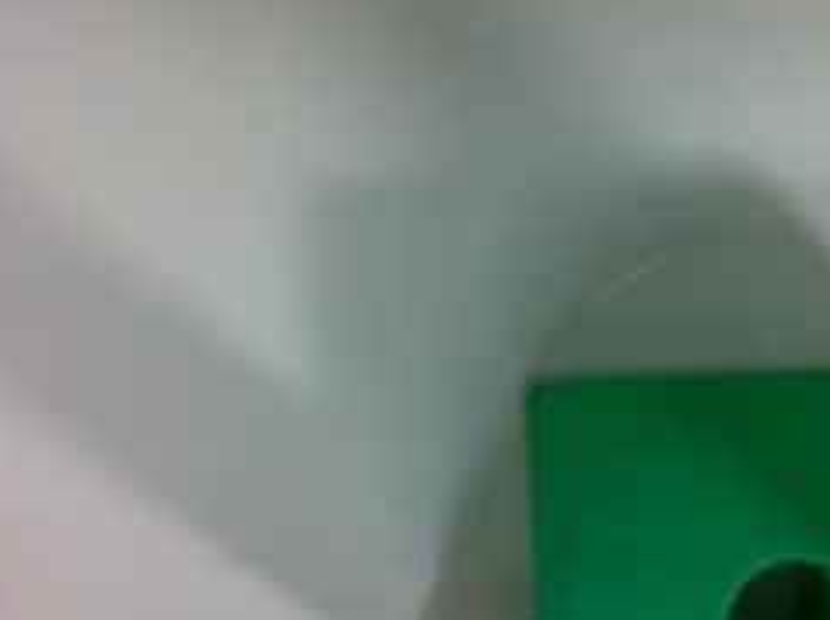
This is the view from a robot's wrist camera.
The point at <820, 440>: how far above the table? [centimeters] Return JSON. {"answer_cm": 3.1}
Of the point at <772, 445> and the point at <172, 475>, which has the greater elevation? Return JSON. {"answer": "point at <772, 445>"}
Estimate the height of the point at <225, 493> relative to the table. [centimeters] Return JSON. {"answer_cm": 0.0}
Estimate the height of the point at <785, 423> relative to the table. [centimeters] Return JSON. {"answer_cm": 3.1}
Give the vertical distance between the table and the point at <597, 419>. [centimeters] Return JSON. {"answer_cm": 3.1}
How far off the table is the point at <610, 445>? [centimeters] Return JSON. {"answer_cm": 3.1}
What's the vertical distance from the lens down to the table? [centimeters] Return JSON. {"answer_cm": 15.2}
